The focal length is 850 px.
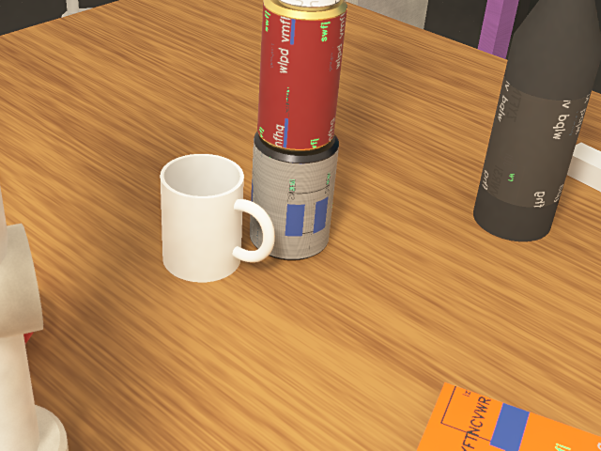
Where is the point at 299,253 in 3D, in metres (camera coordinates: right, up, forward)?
(-0.001, -0.025, 0.761)

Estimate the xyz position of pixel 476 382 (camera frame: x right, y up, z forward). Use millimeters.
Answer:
(136, -121, 661)

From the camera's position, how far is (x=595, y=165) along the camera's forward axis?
0.899 metres

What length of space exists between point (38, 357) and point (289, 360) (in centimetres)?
19.5

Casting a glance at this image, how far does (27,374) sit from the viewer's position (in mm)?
501

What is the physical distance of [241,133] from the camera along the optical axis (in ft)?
3.126

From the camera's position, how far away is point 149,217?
809 millimetres

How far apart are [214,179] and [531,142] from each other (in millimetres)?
282

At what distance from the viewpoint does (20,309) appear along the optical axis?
1.462 ft

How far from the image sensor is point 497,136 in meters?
0.784

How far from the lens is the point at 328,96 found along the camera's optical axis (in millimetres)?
688

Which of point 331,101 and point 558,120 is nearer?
point 331,101

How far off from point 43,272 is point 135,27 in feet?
1.787

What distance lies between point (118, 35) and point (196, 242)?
0.543 m

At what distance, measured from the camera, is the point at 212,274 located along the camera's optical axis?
0.734 meters
